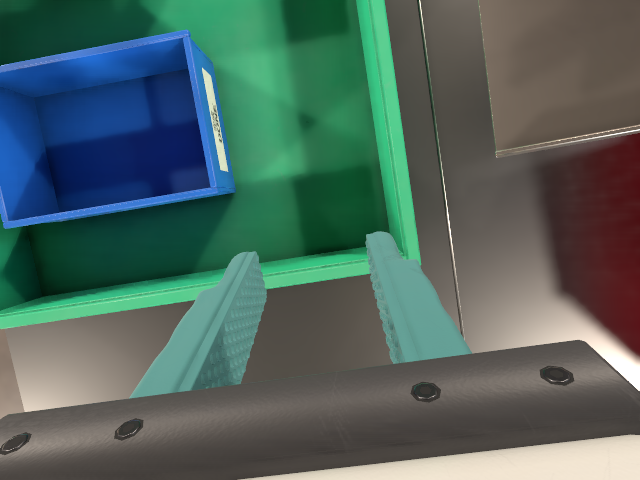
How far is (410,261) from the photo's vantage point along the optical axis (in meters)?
0.141

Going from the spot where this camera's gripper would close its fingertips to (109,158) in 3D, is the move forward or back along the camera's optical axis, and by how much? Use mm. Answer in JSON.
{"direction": "forward", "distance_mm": 160}

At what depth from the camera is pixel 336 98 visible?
1.100 feet

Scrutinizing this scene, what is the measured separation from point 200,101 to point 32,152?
163 millimetres

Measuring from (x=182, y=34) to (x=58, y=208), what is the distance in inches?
7.53

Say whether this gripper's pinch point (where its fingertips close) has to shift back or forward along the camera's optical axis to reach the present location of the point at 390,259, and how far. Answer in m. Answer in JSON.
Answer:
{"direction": "back", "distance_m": 0.040}

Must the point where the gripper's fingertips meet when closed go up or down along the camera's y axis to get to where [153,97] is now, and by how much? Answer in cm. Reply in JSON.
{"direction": "up", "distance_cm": 13.2}

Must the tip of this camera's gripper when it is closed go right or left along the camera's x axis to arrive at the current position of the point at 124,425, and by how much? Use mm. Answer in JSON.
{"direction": "left", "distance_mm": 31}

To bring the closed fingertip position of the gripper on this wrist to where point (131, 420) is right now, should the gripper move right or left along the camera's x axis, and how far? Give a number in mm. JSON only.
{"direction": "left", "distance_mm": 31}

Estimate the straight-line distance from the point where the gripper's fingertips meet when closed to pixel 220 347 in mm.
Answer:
75

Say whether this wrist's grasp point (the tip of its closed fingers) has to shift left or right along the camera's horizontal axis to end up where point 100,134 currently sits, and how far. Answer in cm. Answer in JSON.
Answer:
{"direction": "left", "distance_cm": 18.6}

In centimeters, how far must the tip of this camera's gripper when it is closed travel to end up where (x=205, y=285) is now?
13.3

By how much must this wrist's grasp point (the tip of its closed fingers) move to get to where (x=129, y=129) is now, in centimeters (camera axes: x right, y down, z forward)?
(-16.0, -10.6, 15.7)

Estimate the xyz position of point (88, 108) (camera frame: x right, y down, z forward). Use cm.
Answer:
(-19.7, -11.2, 34.2)

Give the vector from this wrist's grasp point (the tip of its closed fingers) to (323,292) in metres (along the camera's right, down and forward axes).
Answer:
(0.005, 0.034, 0.170)

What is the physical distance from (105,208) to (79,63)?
0.107m

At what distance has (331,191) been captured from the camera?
343 mm

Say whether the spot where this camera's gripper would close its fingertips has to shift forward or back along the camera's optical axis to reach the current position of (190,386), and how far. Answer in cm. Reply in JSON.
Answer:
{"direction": "back", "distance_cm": 9.0}

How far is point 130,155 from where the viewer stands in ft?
1.129

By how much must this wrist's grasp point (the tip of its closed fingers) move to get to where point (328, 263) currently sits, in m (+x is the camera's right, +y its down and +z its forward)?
(0.008, 0.005, 0.102)
